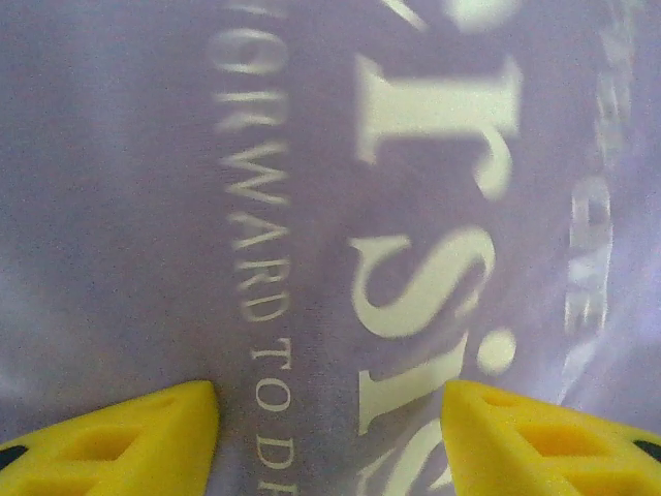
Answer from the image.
How far is pixel (161,69) from me, looking through this camera? No need to be exact.
Answer:
Around 8 centimetres.
Please estimate how far pixel (395,315) lies from pixel (156,366). No need to be exact.
Answer:
Around 6 centimetres.
Is pixel (500,62) less than 20 centimetres from the camera? Yes or no?
Answer:
Yes.
Can you measure pixel (344,178) to pixel (312,440)? No need to be exact.
Answer:
Around 7 centimetres.
Estimate how far from the lens pixel (395,315) is. No need to be exact.
Answer:
Around 10 centimetres.
is the camera less than 4 centimetres away from pixel (312,440)
Yes or no?
Answer:
No.
